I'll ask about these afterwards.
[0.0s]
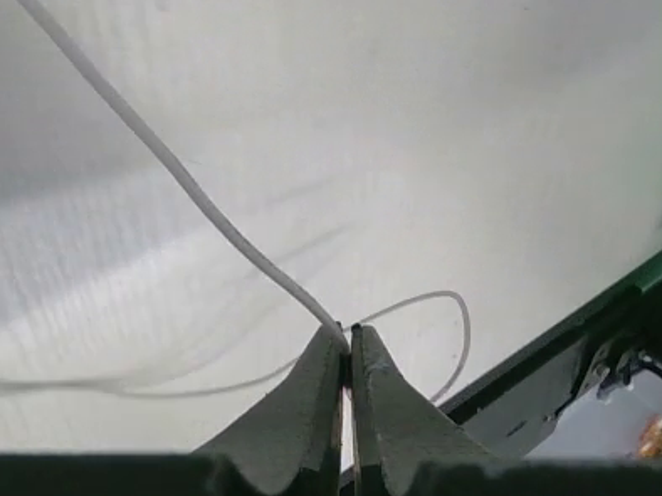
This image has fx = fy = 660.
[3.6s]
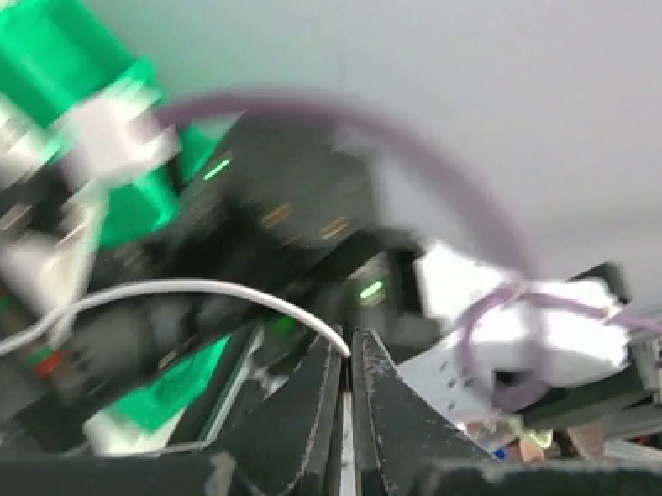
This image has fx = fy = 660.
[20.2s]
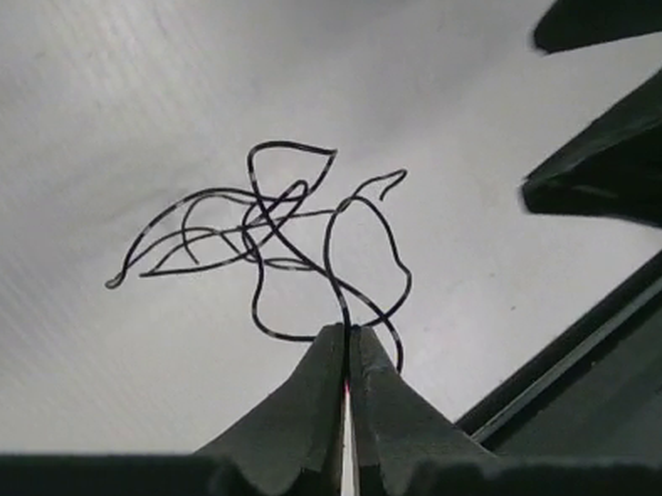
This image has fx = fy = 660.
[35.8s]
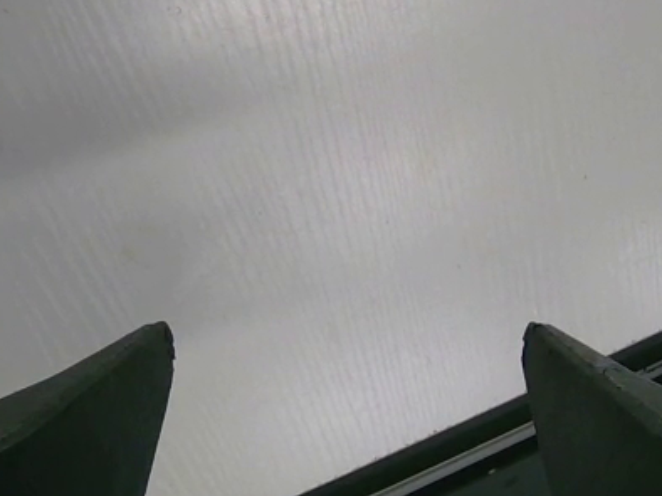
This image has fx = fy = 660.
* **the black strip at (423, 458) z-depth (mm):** 314
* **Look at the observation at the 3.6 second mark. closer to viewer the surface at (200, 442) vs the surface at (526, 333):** surface at (526, 333)
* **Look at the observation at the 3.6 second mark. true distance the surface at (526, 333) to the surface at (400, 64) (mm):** 427
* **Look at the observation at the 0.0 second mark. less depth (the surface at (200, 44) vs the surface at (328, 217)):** surface at (200, 44)
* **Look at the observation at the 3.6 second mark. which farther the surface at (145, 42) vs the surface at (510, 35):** surface at (145, 42)
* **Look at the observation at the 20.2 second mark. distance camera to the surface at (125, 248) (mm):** 275
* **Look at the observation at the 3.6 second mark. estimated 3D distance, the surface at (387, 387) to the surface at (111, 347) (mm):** 165
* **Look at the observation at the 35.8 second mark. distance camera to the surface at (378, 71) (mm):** 242
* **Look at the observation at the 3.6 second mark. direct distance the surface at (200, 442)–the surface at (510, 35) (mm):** 528
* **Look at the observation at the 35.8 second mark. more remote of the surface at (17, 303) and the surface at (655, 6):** surface at (655, 6)
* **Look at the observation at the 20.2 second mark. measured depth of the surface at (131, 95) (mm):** 260
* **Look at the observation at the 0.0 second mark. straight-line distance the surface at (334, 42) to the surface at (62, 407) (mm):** 125
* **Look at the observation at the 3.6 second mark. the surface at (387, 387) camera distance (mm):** 102
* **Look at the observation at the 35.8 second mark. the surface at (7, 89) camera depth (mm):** 208
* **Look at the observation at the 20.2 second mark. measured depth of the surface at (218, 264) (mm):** 295
